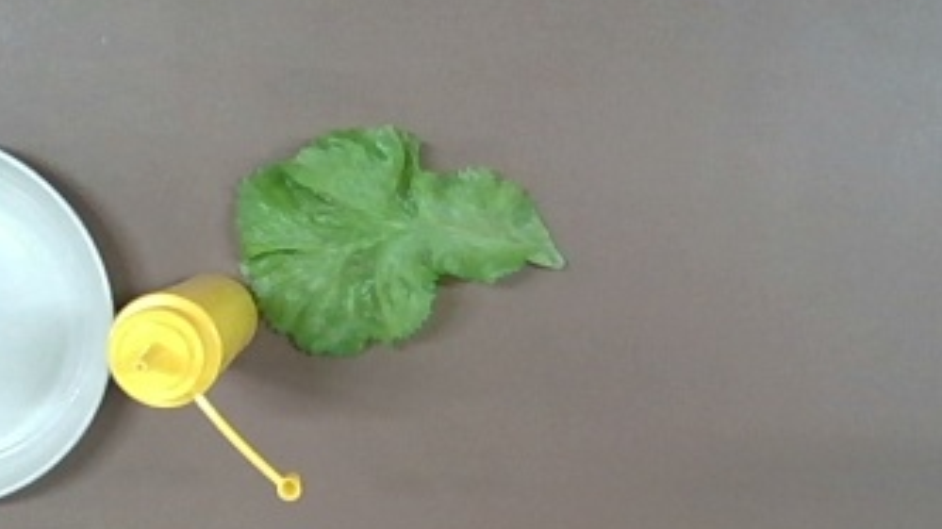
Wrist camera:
Input: If pixels are streamed from the bottom row upward, does the yellow squeeze bottle located at (182, 340) arrive after the ruffled green lettuce leaf?
Output: No.
Input: Does nudging the yellow squeeze bottle located at (182, 340) on its left side, as the camera sees it, move it closer or farther, relative to the ruffled green lettuce leaf?
Output: Closer.
Input: If this camera image were flipped horizontally twice, which side of the ruffled green lettuce leaf would the yellow squeeze bottle located at (182, 340) be on: left or right?
Output: Left.
